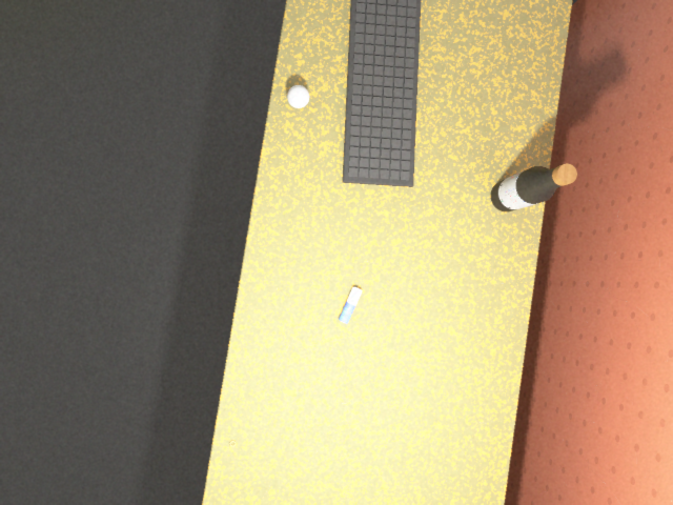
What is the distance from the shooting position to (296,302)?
1.029 metres

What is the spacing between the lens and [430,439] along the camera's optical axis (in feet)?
3.419

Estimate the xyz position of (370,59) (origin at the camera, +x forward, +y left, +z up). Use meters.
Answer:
(1.046, -0.062, 0.352)

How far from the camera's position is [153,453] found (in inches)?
65.45

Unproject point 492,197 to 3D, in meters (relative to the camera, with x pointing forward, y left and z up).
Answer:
(1.064, -0.290, 0.102)

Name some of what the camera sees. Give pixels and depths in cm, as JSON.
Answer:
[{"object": "bottle", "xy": [530, 186], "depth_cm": 92.0}, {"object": "battery", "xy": [350, 305], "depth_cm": 102.0}, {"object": "ball", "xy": [298, 96], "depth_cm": 100.7}, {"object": "keyboard", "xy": [382, 93], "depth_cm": 104.8}]

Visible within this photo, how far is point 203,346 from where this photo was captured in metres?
1.691

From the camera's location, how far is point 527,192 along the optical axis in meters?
0.930

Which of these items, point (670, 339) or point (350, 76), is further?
point (350, 76)

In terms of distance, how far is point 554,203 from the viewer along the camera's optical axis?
52.83 inches

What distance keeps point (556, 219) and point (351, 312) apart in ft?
1.942

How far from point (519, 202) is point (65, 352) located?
4.385 ft

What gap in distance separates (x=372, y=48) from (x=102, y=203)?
39.72 inches

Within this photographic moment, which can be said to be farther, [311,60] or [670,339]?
[311,60]

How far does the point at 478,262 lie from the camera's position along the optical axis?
1.066 meters

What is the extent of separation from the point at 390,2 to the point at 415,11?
4.9cm

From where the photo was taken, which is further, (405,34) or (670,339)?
(405,34)

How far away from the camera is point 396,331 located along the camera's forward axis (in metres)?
1.045
